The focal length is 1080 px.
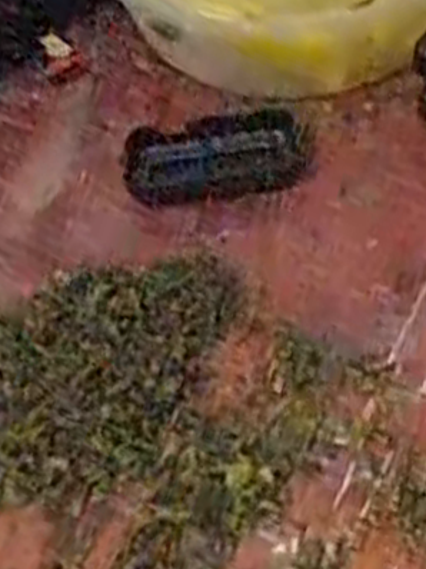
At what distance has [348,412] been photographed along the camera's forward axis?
0.577m

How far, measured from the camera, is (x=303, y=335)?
0.612m

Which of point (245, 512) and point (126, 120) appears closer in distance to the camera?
point (245, 512)

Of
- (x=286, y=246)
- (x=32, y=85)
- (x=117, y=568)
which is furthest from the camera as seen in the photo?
(x=32, y=85)

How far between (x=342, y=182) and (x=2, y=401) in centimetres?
24.6

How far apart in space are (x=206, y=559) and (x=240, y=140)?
0.891 feet

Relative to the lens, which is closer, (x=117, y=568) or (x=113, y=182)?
(x=117, y=568)

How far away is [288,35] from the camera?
697 millimetres

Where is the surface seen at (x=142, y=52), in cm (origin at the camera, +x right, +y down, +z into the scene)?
(-4.6, -15.3, 71.8)

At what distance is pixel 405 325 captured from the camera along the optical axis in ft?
1.986

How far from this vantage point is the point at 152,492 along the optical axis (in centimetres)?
55.9

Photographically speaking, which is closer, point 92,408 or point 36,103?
point 92,408

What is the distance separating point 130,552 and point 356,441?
0.129m

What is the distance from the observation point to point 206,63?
0.714m

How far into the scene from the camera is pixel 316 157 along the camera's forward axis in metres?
0.684

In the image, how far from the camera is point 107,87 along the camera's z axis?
2.354ft

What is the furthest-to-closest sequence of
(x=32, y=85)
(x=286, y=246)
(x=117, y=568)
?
(x=32, y=85) > (x=286, y=246) > (x=117, y=568)

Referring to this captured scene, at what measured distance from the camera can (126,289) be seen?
62.8 centimetres

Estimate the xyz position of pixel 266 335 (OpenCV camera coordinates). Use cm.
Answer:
(3.1, 2.9, 61.2)

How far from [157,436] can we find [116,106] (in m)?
0.242

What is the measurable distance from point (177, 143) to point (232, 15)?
0.091 meters

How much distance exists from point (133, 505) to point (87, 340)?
0.326 ft

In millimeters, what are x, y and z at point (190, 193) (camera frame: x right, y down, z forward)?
(-13, -56, 674)
